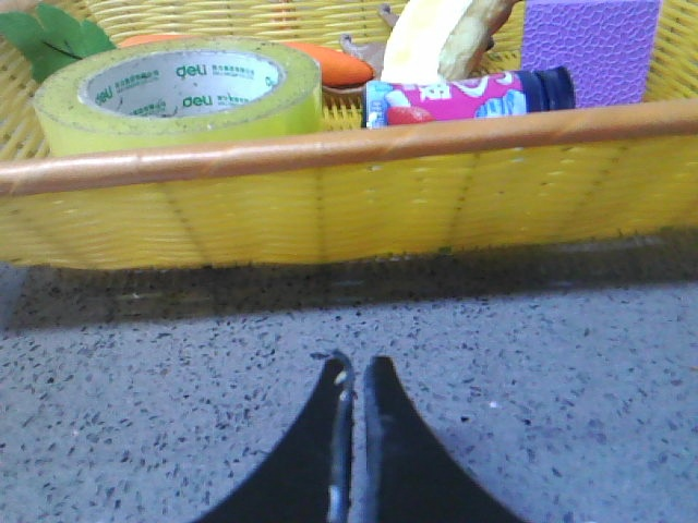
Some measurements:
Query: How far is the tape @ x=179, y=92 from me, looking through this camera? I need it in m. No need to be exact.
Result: 0.26 m
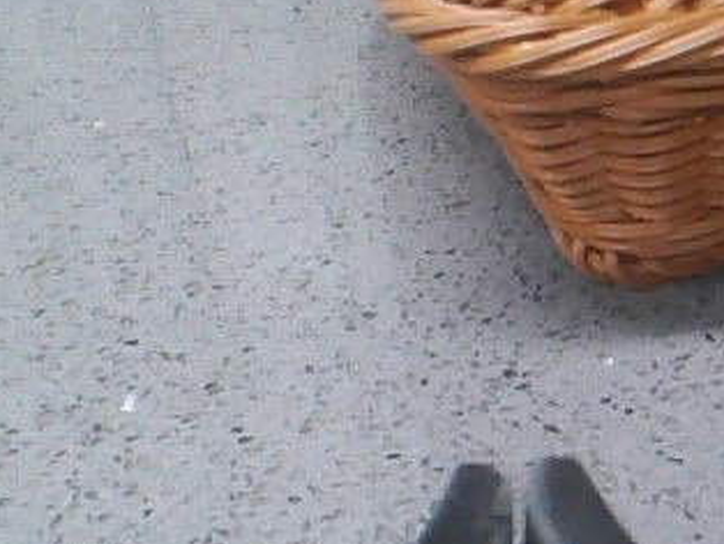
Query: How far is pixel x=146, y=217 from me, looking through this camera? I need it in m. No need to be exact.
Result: 0.27 m
